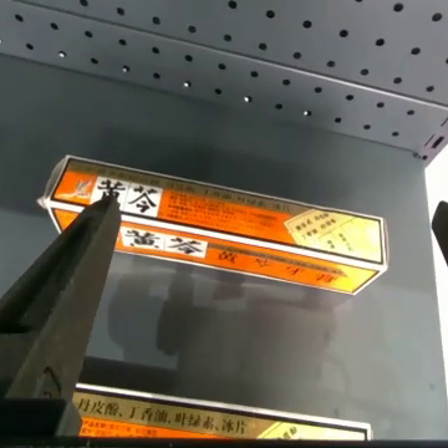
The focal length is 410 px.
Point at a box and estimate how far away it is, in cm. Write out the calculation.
Position in the image: (196, 223)
Edges: (44, 193), (387, 261)
Span in the image = √((387 − 44)² + (261 − 193)²) = 350 px
Physical span ≈ 19.4 cm
Depth = focal length × physical span ÷ span in the image = 410 × 19.4 ÷ 350 = 22.7 cm
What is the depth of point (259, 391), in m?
0.238
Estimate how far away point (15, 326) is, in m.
0.077
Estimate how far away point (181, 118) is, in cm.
31.8
